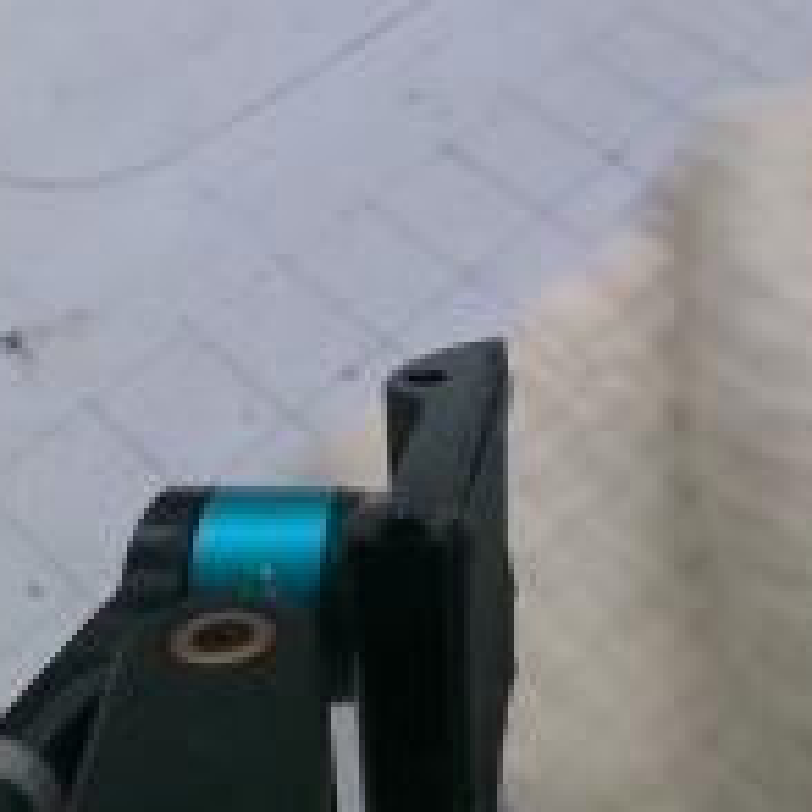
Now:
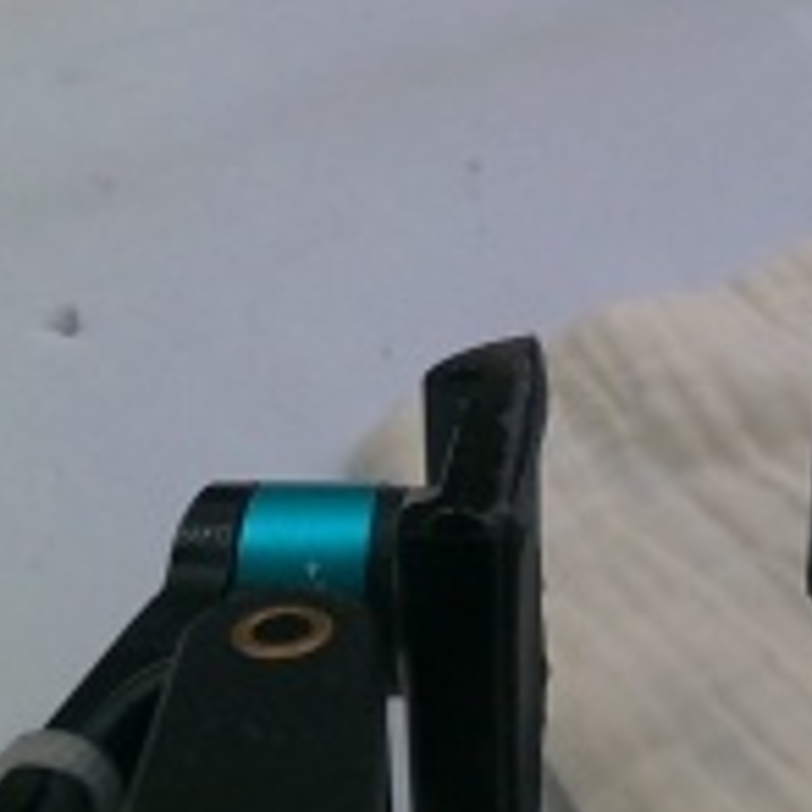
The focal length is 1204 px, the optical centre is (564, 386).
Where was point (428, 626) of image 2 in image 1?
on the gripper
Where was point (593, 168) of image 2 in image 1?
out of view
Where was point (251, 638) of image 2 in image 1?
on the gripper
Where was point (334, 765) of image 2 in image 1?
on the gripper
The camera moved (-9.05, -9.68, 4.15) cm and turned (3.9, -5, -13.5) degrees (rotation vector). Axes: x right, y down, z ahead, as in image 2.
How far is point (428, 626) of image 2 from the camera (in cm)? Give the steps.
In image 1: it moves with the camera, so can't triangulate
Depth ≈ 7.7 cm
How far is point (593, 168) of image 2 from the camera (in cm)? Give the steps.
In image 1: out of view, so can't triangulate
Depth ≈ 25.0 cm
